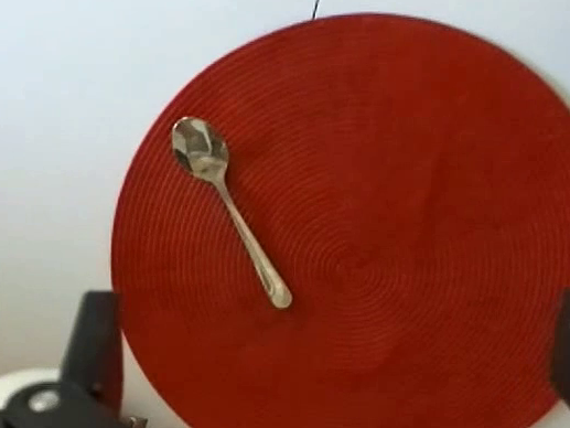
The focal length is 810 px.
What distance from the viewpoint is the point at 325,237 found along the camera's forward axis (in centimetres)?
61.6

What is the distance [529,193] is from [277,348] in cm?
22.0

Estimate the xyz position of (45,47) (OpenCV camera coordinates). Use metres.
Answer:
(-0.176, -0.123, 0.580)

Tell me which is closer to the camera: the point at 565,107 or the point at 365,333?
the point at 565,107

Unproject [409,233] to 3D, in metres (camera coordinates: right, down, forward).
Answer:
(0.091, 0.014, 0.616)

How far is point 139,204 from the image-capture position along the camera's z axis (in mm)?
607

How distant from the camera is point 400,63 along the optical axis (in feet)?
1.91

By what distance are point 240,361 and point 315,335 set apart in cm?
6.3

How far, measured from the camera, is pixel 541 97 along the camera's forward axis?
590 millimetres

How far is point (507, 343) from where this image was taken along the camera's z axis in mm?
642

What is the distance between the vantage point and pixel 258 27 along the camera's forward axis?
57.7 cm

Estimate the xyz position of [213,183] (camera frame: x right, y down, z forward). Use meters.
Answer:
(-0.054, -0.022, 0.596)

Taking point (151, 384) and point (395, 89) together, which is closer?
point (395, 89)

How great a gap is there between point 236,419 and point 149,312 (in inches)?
4.52

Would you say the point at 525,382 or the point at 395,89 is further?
the point at 525,382

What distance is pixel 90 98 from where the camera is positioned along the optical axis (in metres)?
0.59

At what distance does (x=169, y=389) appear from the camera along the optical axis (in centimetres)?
64.8

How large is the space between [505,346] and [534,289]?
0.05 meters

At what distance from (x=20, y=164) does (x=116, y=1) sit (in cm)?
14.4

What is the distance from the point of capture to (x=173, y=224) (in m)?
0.61

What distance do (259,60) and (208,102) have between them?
47 mm
